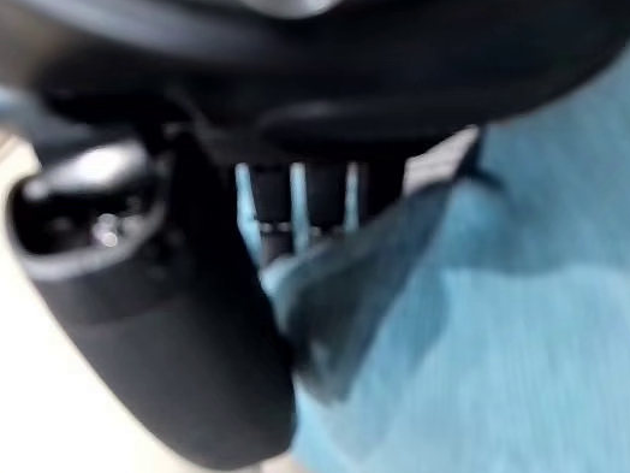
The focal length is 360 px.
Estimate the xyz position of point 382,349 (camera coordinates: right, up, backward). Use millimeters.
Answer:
(15, -24, -78)

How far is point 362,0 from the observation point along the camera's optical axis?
0.041m

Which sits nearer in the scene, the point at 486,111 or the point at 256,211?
the point at 486,111

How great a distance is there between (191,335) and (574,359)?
0.218 feet

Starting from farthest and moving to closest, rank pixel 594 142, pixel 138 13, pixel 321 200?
pixel 321 200 → pixel 594 142 → pixel 138 13

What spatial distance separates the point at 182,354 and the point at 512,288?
0.065 m

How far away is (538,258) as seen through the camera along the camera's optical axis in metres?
0.065

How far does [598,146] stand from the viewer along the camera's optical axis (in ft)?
0.198

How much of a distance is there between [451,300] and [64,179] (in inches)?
2.94

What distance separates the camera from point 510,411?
71mm

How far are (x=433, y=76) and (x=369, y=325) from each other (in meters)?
0.052

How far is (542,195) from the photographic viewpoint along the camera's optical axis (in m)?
0.063

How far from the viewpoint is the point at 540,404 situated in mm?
67

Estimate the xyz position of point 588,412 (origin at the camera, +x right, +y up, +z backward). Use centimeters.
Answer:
(4.6, -3.0, -6.1)

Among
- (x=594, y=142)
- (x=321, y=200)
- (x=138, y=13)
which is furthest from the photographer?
(x=321, y=200)

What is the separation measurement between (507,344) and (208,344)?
0.057 meters

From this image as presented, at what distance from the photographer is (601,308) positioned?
61 millimetres

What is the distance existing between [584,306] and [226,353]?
0.064 m

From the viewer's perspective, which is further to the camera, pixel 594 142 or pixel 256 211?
pixel 256 211

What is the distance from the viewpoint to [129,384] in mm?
68

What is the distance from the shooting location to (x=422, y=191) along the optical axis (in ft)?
0.273

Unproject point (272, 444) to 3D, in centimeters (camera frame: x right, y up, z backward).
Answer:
(-1.0, -5.0, -8.8)

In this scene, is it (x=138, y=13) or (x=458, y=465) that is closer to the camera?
(x=138, y=13)
